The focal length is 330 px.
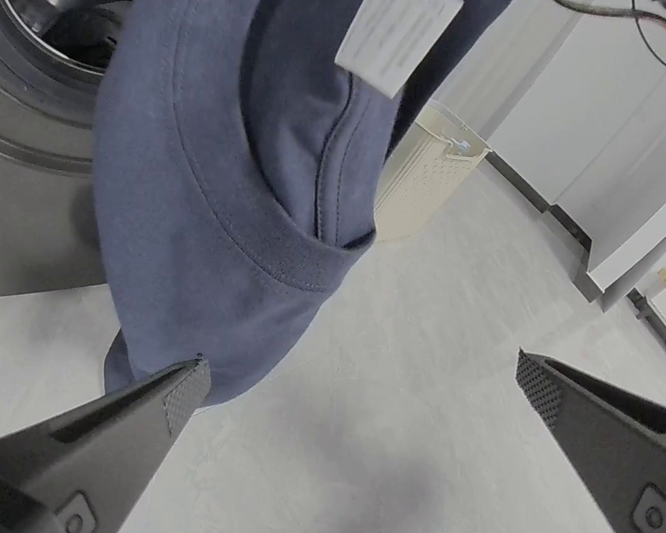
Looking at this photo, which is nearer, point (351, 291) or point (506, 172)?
point (351, 291)

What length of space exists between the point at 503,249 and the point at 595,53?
165.1cm

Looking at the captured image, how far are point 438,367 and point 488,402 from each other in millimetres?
156

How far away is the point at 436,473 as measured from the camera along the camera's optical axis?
0.54 metres

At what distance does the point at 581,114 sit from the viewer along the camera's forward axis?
5.623 ft

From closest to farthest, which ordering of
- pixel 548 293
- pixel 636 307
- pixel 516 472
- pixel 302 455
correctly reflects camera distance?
pixel 302 455 → pixel 516 472 → pixel 548 293 → pixel 636 307

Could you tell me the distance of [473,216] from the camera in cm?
136.9

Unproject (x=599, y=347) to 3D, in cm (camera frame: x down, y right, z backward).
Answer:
(41.1, 114.5, -119.5)

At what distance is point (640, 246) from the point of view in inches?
47.35

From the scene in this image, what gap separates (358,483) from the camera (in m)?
0.48

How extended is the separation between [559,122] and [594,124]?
0.820 ft

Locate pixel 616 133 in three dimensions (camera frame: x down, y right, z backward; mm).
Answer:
(-811, 1922, -1627)

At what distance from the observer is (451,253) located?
1.06 m

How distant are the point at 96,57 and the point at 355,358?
604mm

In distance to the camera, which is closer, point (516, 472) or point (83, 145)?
point (83, 145)

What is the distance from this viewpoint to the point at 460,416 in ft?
2.13

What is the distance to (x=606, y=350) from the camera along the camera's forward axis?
1221 millimetres
